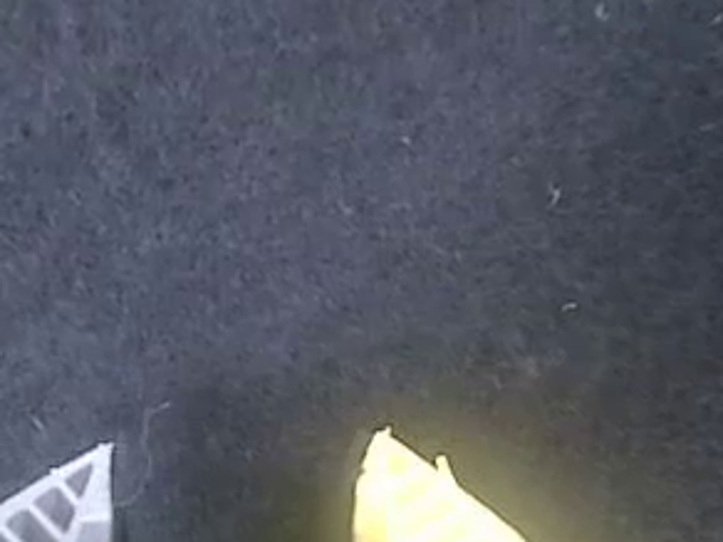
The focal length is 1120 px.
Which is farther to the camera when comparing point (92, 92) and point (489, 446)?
point (489, 446)

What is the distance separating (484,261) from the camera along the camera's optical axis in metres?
0.137

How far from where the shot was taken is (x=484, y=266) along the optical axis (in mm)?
137

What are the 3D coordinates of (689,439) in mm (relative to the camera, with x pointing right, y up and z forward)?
(42, -22, 149)

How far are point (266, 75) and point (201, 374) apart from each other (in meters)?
0.036

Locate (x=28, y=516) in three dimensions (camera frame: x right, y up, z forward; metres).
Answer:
(-0.033, -0.024, 0.108)

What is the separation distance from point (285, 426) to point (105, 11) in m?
0.054

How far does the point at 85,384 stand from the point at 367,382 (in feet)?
0.113

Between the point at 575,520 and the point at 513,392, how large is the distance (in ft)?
0.068

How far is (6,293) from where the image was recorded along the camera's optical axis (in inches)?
4.99

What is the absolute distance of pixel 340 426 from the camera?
5.49 inches

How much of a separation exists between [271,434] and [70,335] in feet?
0.091

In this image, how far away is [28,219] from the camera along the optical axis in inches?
4.91

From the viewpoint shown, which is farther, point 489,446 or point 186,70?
point 489,446

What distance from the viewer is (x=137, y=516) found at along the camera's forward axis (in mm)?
137

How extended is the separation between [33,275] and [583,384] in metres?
0.069

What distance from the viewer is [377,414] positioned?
14.0 centimetres

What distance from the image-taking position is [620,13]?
0.131 m

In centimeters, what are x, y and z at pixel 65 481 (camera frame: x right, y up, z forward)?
(-3.1, -2.2, 11.3)

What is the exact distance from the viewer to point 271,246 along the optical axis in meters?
0.131
